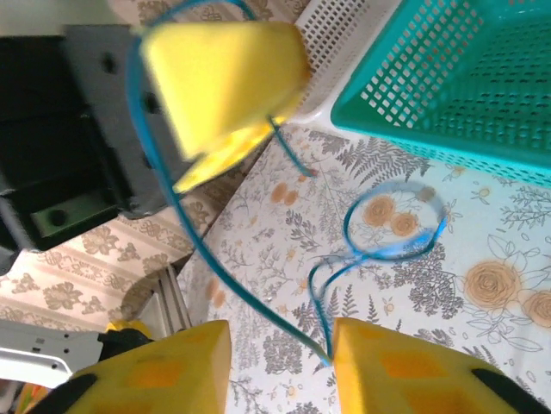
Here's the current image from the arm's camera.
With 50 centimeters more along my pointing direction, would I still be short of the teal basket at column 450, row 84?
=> Nope.
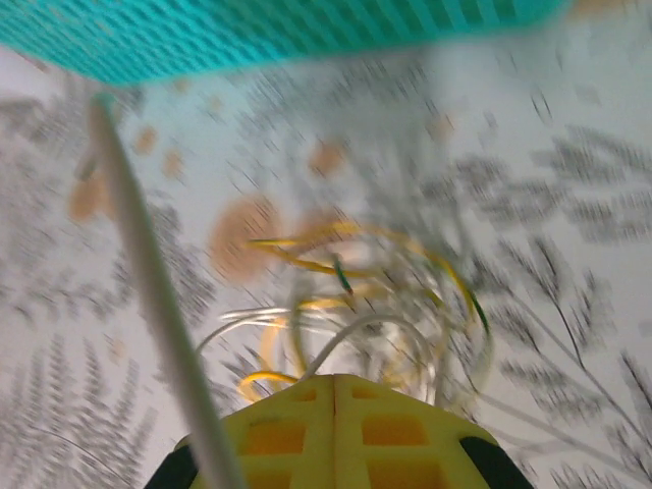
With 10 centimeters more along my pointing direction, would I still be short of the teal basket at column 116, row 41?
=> Yep.
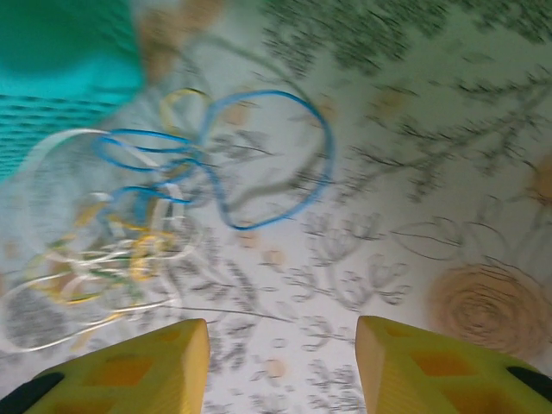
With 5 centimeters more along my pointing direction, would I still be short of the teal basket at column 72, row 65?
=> Yep.
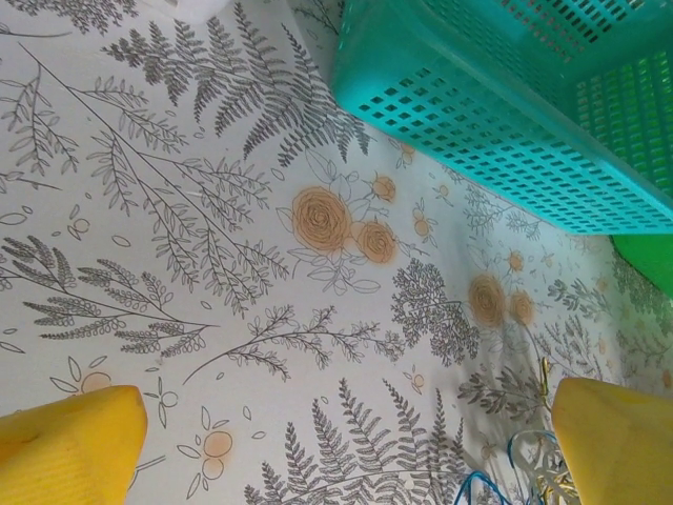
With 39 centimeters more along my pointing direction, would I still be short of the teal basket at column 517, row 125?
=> Nope.
